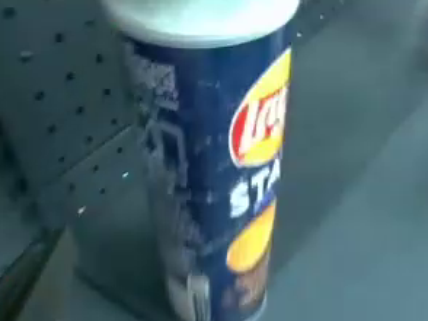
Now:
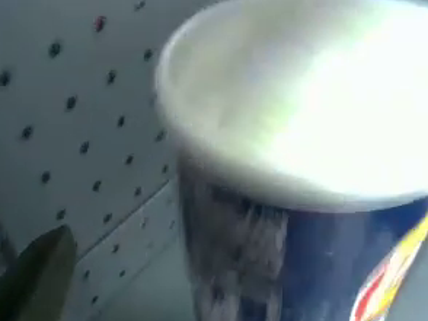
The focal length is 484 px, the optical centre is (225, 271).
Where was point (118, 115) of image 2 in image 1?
[96, 53]
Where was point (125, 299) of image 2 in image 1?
[105, 212]
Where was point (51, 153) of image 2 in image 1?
[44, 78]
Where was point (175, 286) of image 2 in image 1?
[146, 203]
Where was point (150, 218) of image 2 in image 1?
[126, 147]
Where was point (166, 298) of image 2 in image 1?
[138, 212]
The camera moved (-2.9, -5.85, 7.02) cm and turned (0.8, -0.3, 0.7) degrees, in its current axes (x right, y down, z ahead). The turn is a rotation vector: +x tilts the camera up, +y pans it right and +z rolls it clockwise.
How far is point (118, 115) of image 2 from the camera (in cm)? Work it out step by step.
Match in image 1: (96, 53)
Lens distortion: small
With the camera's turn undone = (96, 53) rotated by (-0.8, 0.3, -0.7) degrees = (97, 63)
Disparity in y = 63 − 115 = -52 px
Pixels from centre = 63 − 271 = -208 px
Depth = (focal length × move down − pixels from centre × move ahead) / disparity = (484 × (-5.85) − (-208) × 7.02) / (-52) = (-2831.4 − (-1460.16)) / (-52) = -1371.24 / (-52) = 26.4 cm
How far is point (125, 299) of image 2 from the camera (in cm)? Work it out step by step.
Match in image 1: (105, 212)
Lens distortion: small
With the camera's turn undone = (105, 212) rotated by (-0.8, 0.3, -0.7) degrees = (107, 220)
Disparity in y = 220 − 299 = -79 px
Pixels from centre = 220 − 271 = -51 px
Depth = (focal length × move down − pixels from centre × move ahead) / disparity = (484 × (-5.85) − (-51) × 7.02) / (-79) = (-2831.4 − (-358.02)) / (-79) = -2473.38 / (-79) = 31.3 cm
